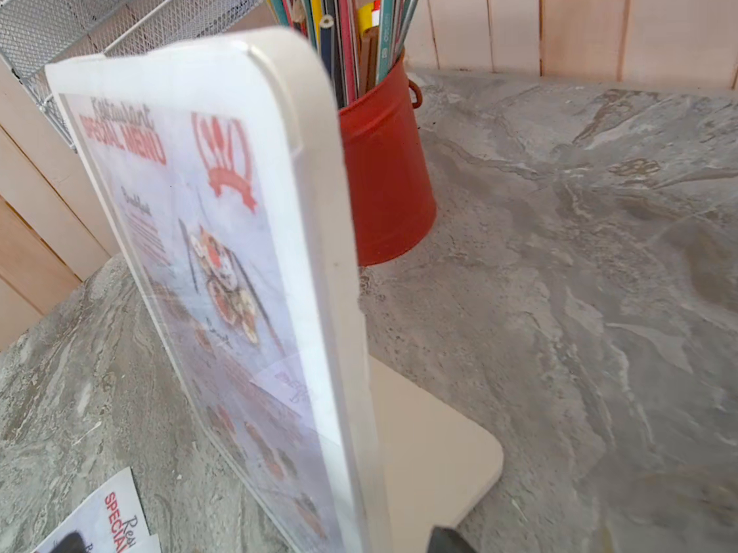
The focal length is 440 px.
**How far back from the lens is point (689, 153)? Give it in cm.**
Depth: 32.7 cm.

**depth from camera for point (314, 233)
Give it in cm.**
Approximately 7.8 cm.

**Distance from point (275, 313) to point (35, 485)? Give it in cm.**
Approximately 35.2 cm.

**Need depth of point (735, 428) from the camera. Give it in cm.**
21.8 cm, roughly.

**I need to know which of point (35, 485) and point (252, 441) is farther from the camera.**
point (35, 485)

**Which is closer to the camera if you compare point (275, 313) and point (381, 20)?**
Point (275, 313) is nearer the lens.

